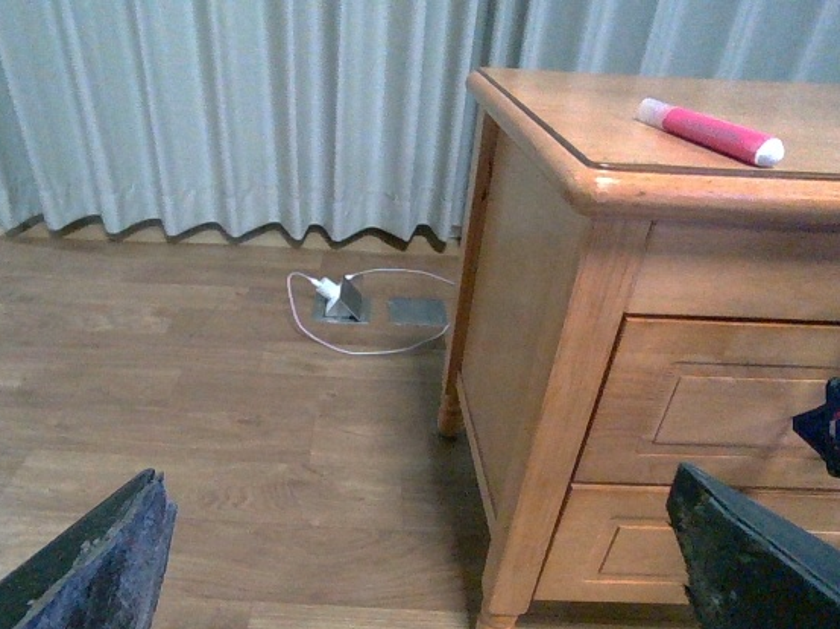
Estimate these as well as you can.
The sideways correction needed to align the end effector with the pink marker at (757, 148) is 221 mm to the right.
For the fingers to line up with the drawer at (707, 394), the hand should shift 248 mm to the right.
Measured along the approach axis, the fingertips are short of the drawer at (707, 394) by 292 mm.
